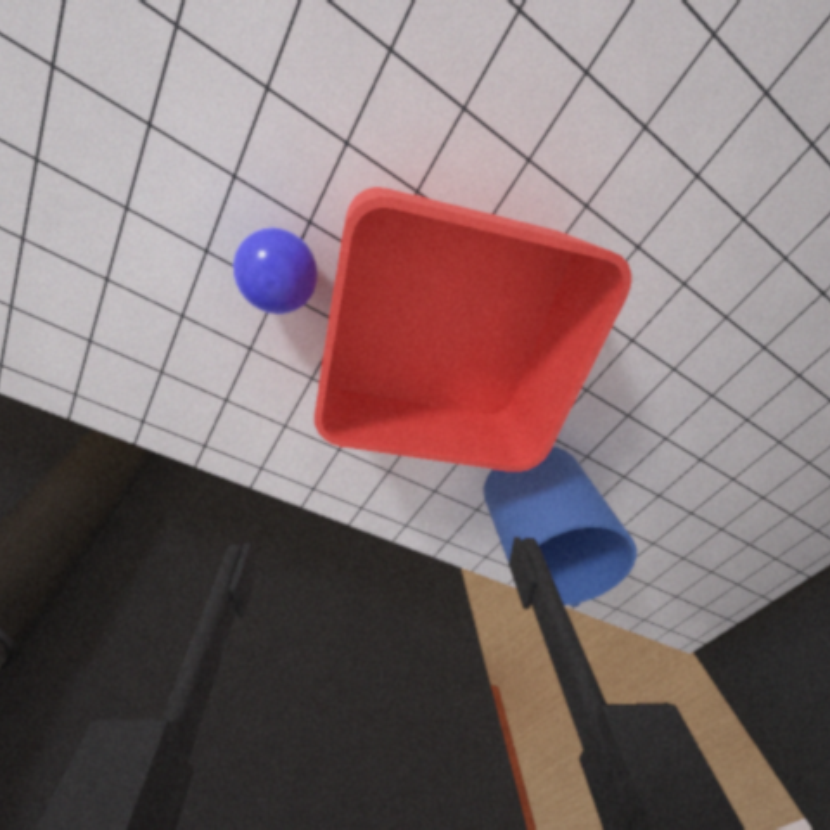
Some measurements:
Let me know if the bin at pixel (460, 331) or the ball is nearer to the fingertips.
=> ball
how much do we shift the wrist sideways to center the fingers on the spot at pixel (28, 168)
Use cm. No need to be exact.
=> left by 17
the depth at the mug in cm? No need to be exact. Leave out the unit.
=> 26
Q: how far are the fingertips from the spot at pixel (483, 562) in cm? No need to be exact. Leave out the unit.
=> 27
